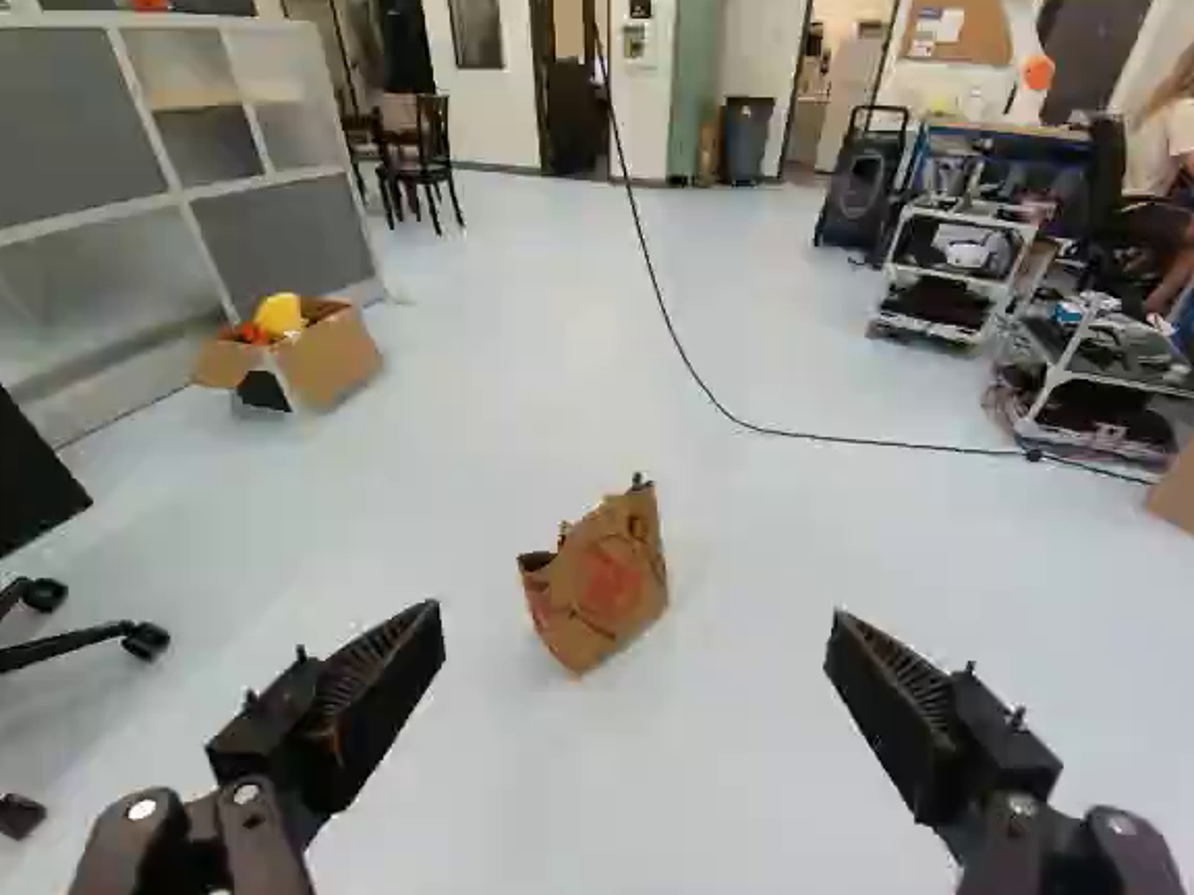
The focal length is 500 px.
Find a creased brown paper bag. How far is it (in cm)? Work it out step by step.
Location: (600, 587)
Opposite edges: (533, 626), (660, 539)
Span in the image = sqrt((660 - 533)^2 + (626 - 539)^2) = 154 px
Real span: about 35.1 cm
Distance from the camera = focal length * real span / span in the image = 500 * 35.1 / 154 = 114.0 cm
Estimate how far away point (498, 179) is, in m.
6.62
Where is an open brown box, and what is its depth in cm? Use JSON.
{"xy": [330, 361], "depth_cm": 189.8}
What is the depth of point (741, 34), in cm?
592.9
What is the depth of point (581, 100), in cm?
629.4
